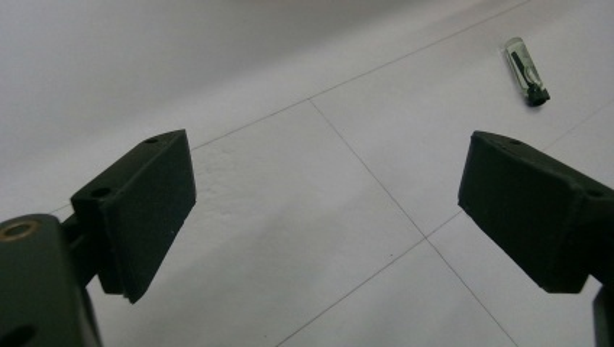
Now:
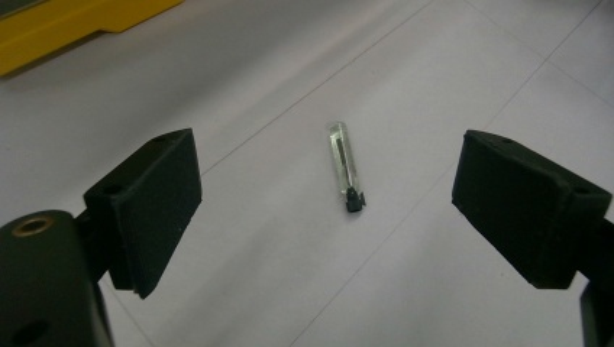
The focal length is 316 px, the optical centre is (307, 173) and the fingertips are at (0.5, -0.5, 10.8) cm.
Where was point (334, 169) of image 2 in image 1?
[511, 73]
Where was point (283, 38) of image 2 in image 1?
out of view
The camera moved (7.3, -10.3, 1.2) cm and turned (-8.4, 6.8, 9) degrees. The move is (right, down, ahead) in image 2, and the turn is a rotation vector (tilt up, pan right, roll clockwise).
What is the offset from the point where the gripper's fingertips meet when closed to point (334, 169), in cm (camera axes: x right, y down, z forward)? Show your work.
Match in image 1: (511, 73)
Lens distortion: small
With the camera's turn undone = (511, 73) rotated by (8.4, -6.8, -9) degrees = (451, -1)
Parallax in y = -1 - 169 = -170 px
Pixels from centre = -1 - 173 = -174 px
Depth = (focal length * move down - pixels from centre * move ahead) / parallax = (316 * (-10.3) - (-174) * 1.2) / (-170) = (-3254.8 - (-208.8)) / (-170) = -3046 / (-170) = 17.9 cm
Right of the camera = (x - centre x) * depth / focal length = (334 - 307) * 17.9 / 316 = 1.5 cm
Down from the camera = (y - centre y) * depth / focal length = (169 - 173) * 17.9 / 316 = -0.2 cm
From the fingertips = (right, down, depth) - fingertips = (1.5, -0.2, 17.9) - (0.5, -0.5, 10.8) = (1.0, 0.3, 7.1) cm
Would closing now pinch that exact spot? no
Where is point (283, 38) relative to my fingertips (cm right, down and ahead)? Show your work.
Match in image 1: out of view, so can't triangulate
Estimated depth: about 21.0 cm
Right of the camera = (x - centre x) * depth / focal length = (283 - 307) * 21.0 / 316 = -1.6 cm
Down from the camera = (y - centre y) * depth / focal length = (38 - 173) * 21.0 / 316 = -9.0 cm
From the fingertips = (right, down, depth) - fingertips = (-1.6, -9.0, 21.0) - (0.5, -0.5, 10.8) = (-2.1, -8.5, 10.2) cm
Would closing now pinch that exact spot? no
